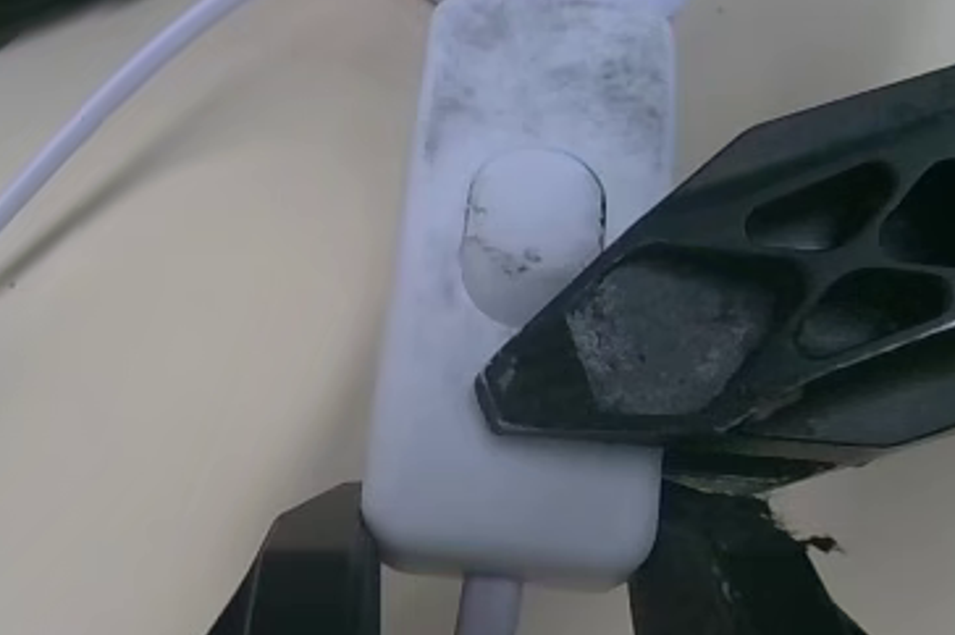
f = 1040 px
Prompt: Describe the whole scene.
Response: A white plastic casing with a rounded button sits between two dark gripper fingers at the bottom of the view, with a white cord coming out of its lower end. A black, pointed tool or finger with recessed hollows reaches in from the right and lies over the casing. The background is a plain beige surface.

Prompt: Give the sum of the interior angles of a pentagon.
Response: 540 degrees

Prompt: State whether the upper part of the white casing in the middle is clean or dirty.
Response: It is dirty, with dark grey smudges on its surface.

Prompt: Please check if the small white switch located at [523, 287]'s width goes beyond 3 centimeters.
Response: no

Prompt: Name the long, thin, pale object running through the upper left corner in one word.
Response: Cable

